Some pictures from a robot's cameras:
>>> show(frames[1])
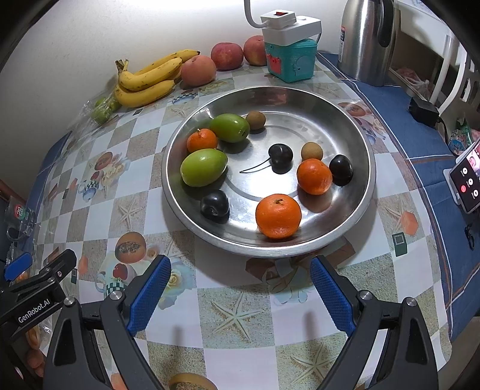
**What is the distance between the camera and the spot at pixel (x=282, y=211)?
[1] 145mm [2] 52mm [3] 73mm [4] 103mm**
[1] 145mm

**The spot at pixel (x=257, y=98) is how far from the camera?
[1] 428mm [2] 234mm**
[2] 234mm

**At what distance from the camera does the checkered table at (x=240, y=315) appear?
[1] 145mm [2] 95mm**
[1] 145mm

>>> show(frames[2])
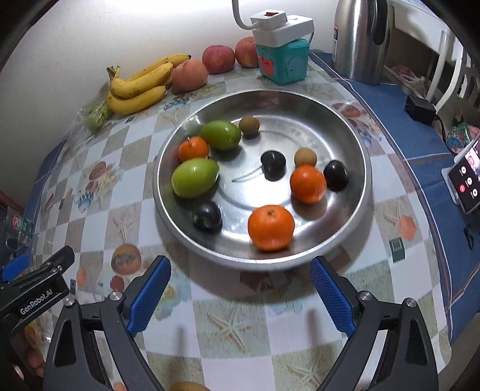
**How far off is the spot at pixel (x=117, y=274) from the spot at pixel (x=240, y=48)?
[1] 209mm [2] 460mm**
[2] 460mm

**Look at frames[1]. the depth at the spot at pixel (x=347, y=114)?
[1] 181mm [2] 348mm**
[1] 181mm

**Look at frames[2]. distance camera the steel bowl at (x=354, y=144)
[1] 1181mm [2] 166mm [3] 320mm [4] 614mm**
[2] 166mm

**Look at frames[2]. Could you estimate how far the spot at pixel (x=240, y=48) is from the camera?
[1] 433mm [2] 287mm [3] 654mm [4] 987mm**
[2] 287mm

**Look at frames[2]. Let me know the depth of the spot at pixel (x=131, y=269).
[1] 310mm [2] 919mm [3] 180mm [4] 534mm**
[3] 180mm

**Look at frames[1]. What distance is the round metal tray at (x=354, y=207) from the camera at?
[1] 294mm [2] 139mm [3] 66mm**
[2] 139mm

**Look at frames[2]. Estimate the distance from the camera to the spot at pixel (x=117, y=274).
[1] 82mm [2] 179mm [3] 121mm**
[2] 179mm

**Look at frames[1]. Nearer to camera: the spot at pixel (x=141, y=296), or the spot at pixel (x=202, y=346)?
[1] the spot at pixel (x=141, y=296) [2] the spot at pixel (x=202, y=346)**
[1] the spot at pixel (x=141, y=296)

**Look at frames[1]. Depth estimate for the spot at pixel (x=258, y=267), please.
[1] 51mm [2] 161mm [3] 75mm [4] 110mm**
[2] 161mm

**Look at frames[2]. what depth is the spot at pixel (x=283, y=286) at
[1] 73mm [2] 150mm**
[2] 150mm

